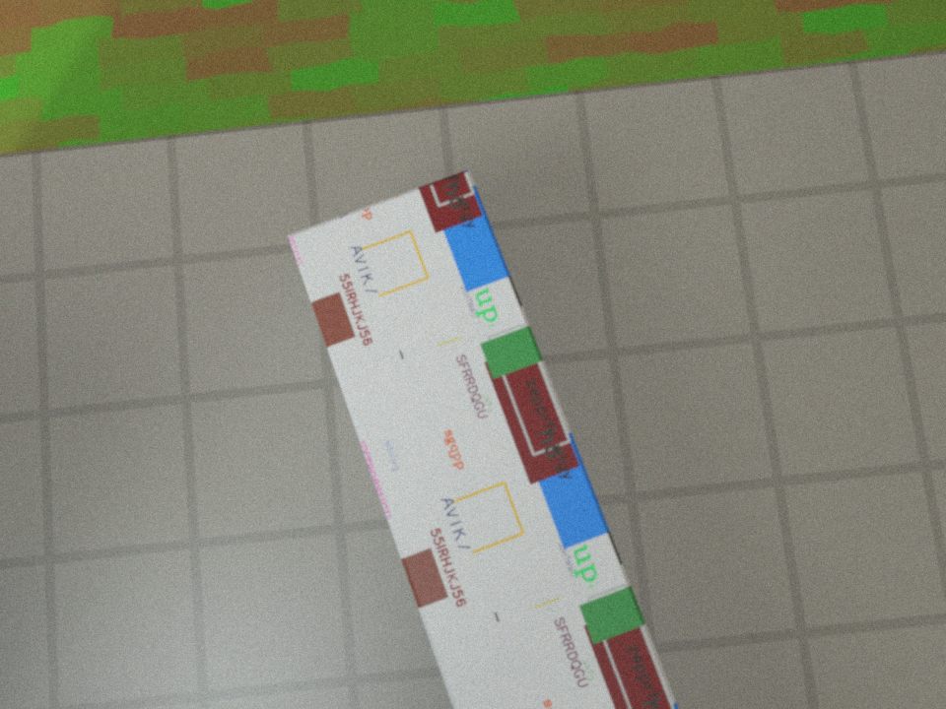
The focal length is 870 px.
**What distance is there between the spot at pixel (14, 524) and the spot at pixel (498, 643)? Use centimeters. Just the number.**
13.1

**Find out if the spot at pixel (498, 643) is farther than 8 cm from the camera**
Yes.

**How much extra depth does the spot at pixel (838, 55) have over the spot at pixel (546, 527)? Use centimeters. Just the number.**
99.3

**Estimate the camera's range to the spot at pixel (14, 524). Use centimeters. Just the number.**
22.1

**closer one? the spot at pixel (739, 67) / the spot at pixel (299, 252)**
spot at pixel (299, 252)

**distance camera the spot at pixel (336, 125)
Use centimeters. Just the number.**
23.5

